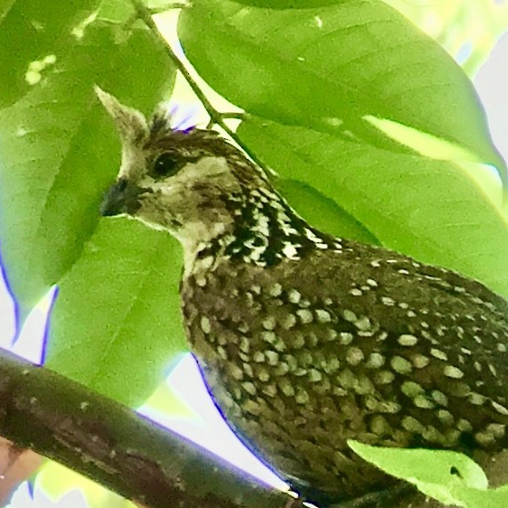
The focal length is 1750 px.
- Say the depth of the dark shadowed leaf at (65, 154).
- 27.5 inches
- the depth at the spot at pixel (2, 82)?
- 26.1 inches
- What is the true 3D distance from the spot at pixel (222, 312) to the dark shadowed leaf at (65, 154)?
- 3.6 inches
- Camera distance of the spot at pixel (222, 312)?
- 28.5 inches
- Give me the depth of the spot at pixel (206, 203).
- 30.8 inches
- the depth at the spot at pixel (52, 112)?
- 27.0 inches
